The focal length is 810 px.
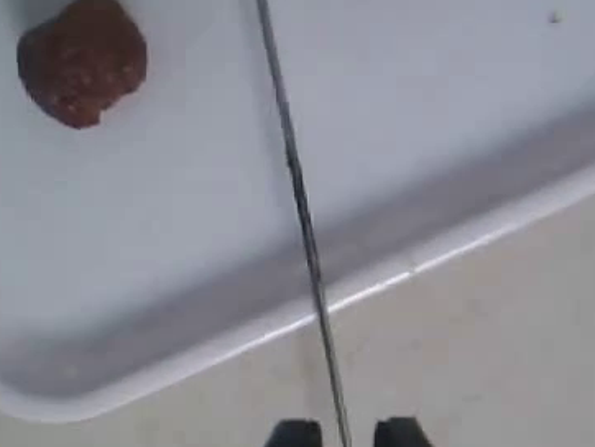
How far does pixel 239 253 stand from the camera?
20.6 cm

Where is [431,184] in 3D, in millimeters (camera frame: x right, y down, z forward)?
(33, -10, 201)

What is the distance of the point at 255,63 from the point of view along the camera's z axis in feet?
0.663

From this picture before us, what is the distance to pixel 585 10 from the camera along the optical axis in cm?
19.6

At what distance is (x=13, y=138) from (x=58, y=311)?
0.146 ft

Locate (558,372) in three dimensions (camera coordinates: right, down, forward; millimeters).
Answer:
(66, 38, 202)

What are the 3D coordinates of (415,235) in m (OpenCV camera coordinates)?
(0.029, 0.003, 0.199)

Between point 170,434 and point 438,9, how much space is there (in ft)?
0.417

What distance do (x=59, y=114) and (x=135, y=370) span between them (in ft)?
0.213

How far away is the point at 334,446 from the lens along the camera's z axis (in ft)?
0.682

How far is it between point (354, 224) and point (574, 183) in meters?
0.054

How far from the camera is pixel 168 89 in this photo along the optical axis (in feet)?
0.670

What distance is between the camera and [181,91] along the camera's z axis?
20.4cm

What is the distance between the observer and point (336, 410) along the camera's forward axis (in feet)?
0.678

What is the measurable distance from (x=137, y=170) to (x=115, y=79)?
2.6cm

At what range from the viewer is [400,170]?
20.1 cm

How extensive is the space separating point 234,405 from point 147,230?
0.050m

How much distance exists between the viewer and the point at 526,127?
0.199 metres
